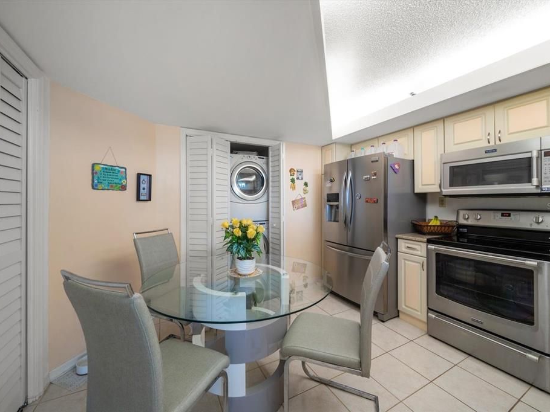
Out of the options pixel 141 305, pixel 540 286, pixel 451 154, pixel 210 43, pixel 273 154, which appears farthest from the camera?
pixel 273 154

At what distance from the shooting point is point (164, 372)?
0.98 meters

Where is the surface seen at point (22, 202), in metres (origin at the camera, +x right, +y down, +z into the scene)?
(-1.53, -0.02, 1.31)

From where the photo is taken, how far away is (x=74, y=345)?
1642 mm

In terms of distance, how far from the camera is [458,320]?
6.10 feet

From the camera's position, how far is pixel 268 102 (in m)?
1.91

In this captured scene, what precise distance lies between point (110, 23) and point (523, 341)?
3.12 m

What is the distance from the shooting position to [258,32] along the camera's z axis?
113 cm

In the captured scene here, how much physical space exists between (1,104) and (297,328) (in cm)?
206

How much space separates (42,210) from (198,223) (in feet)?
4.28

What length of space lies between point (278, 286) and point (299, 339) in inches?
13.6

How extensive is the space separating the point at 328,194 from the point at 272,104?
5.04 ft

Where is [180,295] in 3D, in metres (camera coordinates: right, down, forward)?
(-0.59, 0.55, 1.34)

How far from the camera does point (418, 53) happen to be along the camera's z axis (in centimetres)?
172

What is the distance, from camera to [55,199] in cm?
152

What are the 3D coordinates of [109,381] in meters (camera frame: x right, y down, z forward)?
(-0.61, 0.64, 0.79)

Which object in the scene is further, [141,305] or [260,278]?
[260,278]

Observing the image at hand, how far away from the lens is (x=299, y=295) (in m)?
1.35

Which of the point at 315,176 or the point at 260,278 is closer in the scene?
the point at 260,278

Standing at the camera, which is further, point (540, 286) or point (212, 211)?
point (212, 211)

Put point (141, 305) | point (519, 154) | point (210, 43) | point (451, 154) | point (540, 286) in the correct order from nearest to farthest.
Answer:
point (141, 305) < point (210, 43) < point (540, 286) < point (519, 154) < point (451, 154)

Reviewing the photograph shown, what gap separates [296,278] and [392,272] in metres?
1.33

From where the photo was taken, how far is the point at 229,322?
40.0 inches
